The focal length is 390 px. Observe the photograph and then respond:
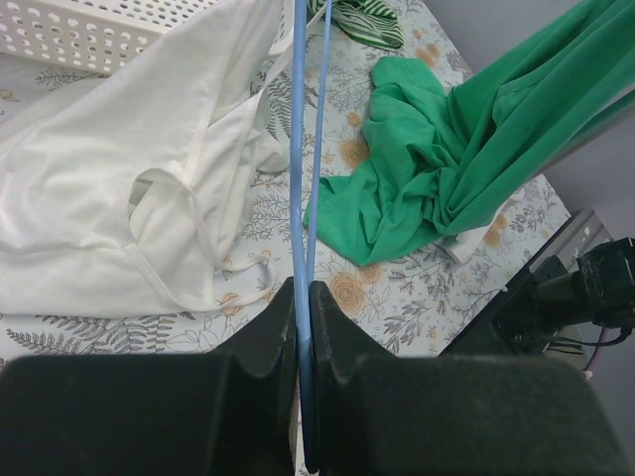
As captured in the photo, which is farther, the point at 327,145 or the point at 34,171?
the point at 327,145

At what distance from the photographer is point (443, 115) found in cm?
50.1

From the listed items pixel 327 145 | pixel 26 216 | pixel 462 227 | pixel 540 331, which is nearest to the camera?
pixel 26 216

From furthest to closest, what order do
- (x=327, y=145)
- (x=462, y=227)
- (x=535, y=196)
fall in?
(x=535, y=196), (x=327, y=145), (x=462, y=227)

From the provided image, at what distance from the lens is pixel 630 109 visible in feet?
1.292

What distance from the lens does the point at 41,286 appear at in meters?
0.265

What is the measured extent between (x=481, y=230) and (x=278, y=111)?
0.947 ft

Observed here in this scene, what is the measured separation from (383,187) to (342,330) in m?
0.361

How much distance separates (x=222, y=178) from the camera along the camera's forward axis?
333 mm

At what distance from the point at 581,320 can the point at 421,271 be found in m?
0.213

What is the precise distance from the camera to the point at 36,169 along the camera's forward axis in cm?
26.0

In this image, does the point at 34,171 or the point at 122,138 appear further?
the point at 122,138

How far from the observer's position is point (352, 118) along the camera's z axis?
48.4 centimetres

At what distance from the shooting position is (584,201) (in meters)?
0.687

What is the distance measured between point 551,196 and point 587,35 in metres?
0.409

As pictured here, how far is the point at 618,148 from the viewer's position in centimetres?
62.0

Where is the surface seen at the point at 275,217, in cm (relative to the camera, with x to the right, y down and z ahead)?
(-3.3, -2.3, 37.7)

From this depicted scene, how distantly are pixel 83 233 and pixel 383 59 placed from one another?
0.445m

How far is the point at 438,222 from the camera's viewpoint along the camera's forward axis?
0.420 metres

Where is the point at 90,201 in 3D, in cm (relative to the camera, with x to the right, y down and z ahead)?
(-15.7, -2.9, 27.7)

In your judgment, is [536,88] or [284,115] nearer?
[536,88]

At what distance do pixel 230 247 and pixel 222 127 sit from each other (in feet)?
0.330

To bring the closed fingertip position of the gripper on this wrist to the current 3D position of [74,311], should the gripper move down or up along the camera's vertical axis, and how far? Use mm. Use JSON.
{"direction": "down", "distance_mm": 31}

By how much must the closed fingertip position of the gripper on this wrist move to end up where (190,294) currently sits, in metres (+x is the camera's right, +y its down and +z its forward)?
(-0.094, 0.024, 0.161)

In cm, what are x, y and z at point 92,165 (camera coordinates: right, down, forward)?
(-16.0, -5.7, 28.5)

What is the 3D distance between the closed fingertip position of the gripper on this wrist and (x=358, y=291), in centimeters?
24.9

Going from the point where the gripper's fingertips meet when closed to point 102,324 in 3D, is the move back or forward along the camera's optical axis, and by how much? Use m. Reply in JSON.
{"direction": "forward", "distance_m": 0.127}
